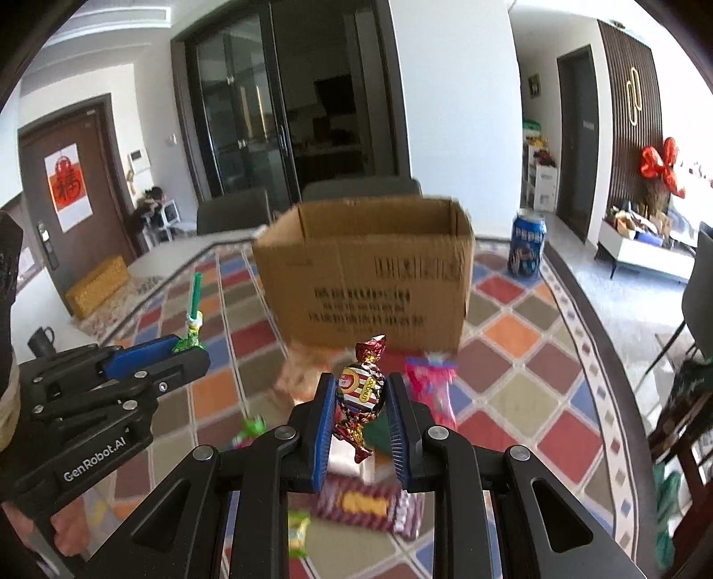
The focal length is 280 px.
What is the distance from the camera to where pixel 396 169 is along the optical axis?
1.362 metres

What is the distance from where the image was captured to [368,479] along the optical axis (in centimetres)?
20.8

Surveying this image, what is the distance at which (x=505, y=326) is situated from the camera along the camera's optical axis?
342 mm

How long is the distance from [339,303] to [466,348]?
6.52 inches

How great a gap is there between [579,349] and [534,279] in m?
0.177

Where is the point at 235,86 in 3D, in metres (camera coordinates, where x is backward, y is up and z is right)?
(-1.236, 1.457, -0.826)

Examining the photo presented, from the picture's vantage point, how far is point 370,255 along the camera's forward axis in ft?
0.830

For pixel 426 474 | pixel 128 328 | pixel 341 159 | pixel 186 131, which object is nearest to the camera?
pixel 426 474

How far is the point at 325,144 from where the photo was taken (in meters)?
3.151

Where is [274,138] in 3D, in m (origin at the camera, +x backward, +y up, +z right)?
(-1.449, 1.067, -0.547)

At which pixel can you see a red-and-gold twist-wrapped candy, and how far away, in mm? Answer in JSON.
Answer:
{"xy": [360, 394], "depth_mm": 113}

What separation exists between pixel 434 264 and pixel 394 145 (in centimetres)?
130.7

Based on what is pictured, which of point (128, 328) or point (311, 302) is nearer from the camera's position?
point (311, 302)

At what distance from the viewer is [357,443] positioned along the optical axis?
0.110m

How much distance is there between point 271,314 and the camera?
0.432 m

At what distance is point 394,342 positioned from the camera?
1.057 feet

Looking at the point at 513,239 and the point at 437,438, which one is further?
the point at 513,239

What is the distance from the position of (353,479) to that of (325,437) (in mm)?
162
